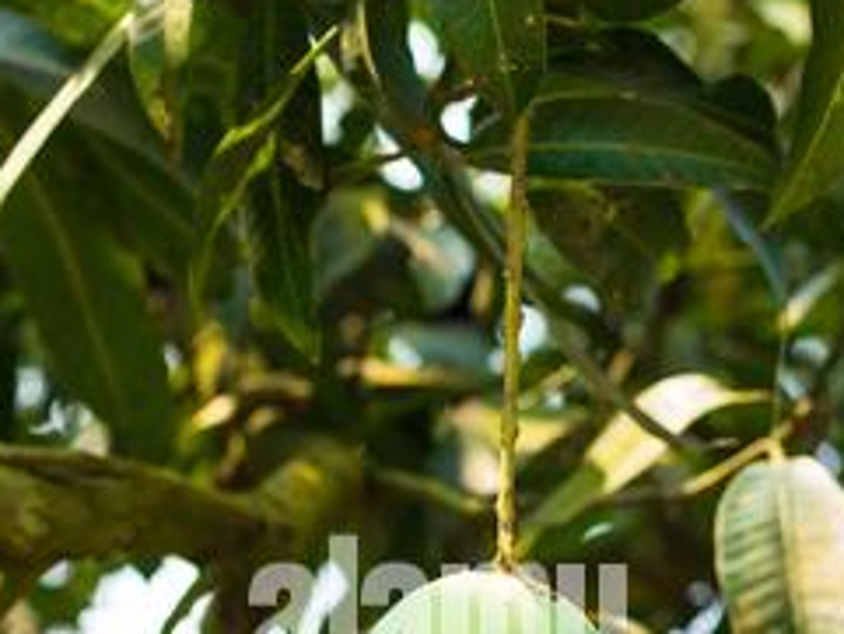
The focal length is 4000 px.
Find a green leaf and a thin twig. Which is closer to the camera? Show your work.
Green leaf: at (796, 607), depth ≈ 136.0 cm
Thin twig: at (513, 345), depth ≈ 115.1 cm
Comparison: 115.1 < 136.0
Closer: thin twig
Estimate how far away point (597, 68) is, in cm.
135.1
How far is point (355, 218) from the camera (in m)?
1.800
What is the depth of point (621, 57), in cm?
136.2
